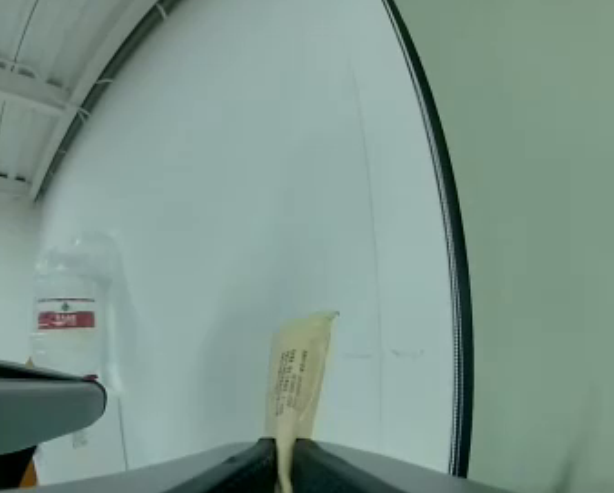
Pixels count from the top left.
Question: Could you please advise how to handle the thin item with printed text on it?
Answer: Grip it gently to avoid tearing it.

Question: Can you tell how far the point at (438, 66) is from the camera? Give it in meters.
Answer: Depth: 0.47 metres.

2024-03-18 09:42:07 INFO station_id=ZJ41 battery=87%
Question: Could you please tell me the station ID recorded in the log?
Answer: ZJ41

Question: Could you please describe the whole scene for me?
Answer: A pale yellowish packet with dark printing is seen at the gripper's fingers, in front of a large, plain white surface. A dark strip runs along the edge of that surface, with a plain greenish area beyond it. On the left are a clear and white container with a red label and a grey rounded object, with white beams above.

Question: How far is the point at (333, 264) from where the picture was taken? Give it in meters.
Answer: 0.42 metres.

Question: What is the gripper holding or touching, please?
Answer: A pale yellowish printed packet

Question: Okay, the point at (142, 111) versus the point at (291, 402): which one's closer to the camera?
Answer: The point at (291, 402) is in front.

